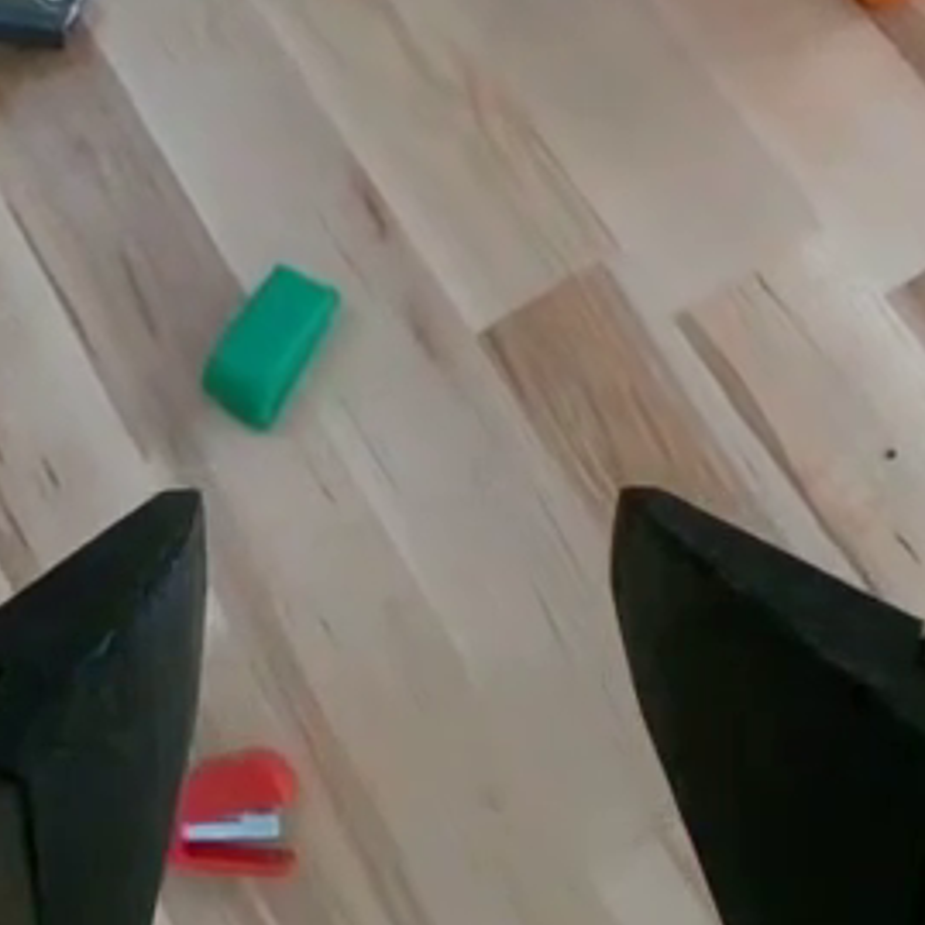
The longest visible dimension of the small green block at column 273, row 338 is 4 centimeters.
